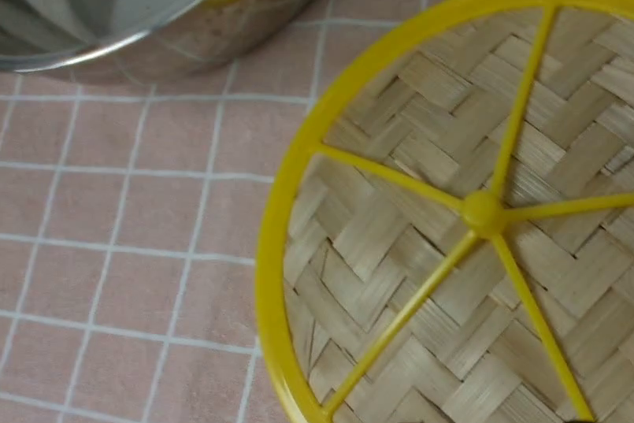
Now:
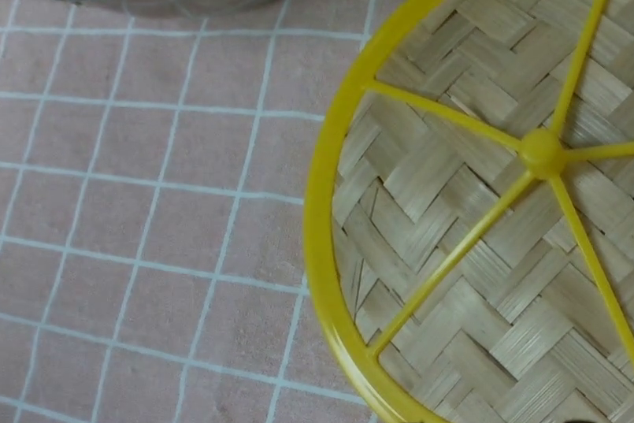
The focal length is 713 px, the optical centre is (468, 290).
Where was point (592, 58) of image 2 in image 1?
[527, 122]
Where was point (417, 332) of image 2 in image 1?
[369, 390]
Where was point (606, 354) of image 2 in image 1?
[554, 408]
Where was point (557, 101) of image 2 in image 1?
[495, 162]
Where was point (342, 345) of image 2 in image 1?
[295, 404]
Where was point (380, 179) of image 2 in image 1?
[329, 240]
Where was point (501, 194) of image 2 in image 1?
[446, 253]
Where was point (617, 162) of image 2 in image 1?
[555, 221]
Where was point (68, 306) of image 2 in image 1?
[18, 373]
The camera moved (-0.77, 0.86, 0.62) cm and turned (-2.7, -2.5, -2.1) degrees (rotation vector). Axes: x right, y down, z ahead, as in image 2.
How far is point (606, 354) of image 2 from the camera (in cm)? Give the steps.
In image 1: (554, 408)
Lens distortion: small
Without the rotation = (554, 408) rotated by (2.7, 2.5, 2.1) degrees = (581, 378)
Disparity in x = 581 - 606 = -25 px
Pixels from centre = 581 - 468 = 113 px
Depth = (focal length * move right - pixels from centre * move ahead) / disparity = (713 * (-0.77) - 113 * 0.62) / (-25) = (-549.01 - 70.06) / (-25) = -619.07 / (-25) = 24.8 cm
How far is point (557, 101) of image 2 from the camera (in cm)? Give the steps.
In image 1: (495, 162)
Lens distortion: small
Without the rotation = (495, 162) rotated by (2.7, 2.5, 2.1) degrees = (532, 128)
Disparity in y = 128 - 101 = 27 px
Pixels from centre = 128 - 290 = -162 px
Depth = (focal length * move down - pixels from centre * move ahead) / disparity = (713 * 0.86 - (-162) * 0.62) / 27 = (613.18 - (-100.44)) / 27 = 713.62 / 27 = 26.4 cm
